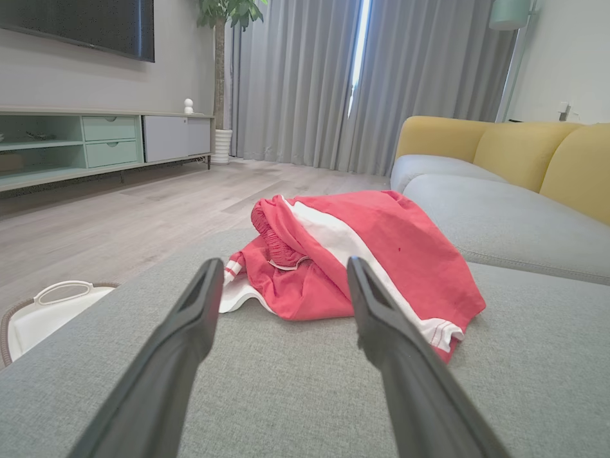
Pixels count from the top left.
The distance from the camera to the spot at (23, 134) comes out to one hundred fifty-four centimetres.
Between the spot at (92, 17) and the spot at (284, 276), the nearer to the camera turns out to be the spot at (284, 276).
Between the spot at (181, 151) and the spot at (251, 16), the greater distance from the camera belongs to the spot at (251, 16).
